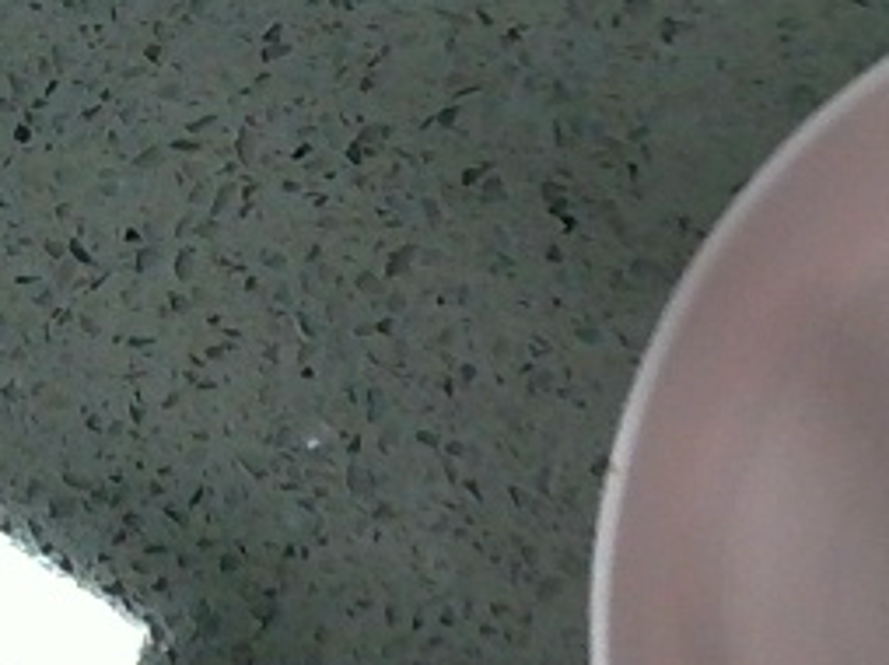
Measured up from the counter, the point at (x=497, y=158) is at 0.0 inches.
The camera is 6.2 inches above the counter.
